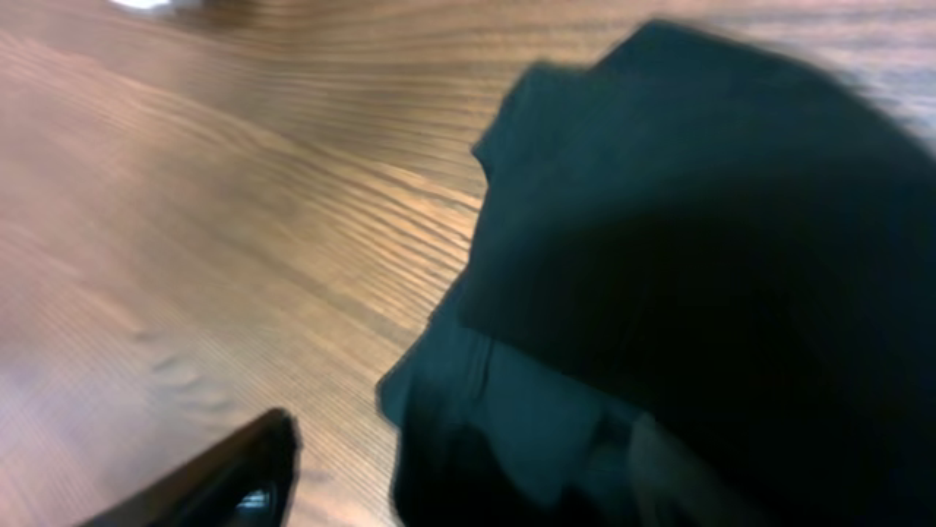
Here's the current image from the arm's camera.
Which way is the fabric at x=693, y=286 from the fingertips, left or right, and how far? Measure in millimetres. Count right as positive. +87
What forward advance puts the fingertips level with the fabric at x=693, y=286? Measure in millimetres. 88
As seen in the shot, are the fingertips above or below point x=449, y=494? above
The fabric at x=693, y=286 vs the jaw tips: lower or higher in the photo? higher
